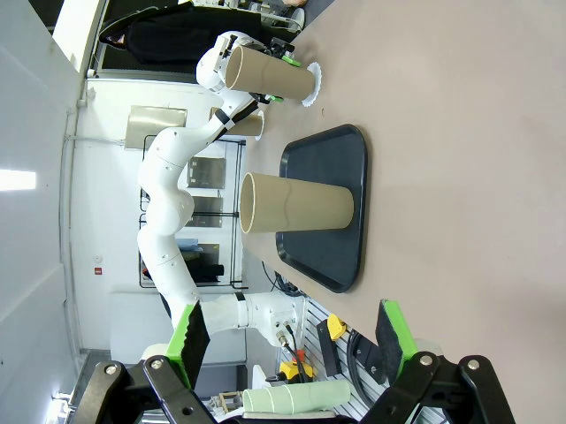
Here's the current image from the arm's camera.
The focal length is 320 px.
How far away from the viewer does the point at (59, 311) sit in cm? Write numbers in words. three hundred forty-one centimetres
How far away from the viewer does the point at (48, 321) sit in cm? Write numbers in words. two hundred eighty-five centimetres
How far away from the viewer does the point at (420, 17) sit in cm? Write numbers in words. thirty-three centimetres
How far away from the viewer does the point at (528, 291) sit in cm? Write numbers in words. twenty-one centimetres
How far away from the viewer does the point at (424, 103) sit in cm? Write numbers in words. thirty-four centimetres
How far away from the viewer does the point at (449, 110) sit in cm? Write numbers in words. thirty centimetres
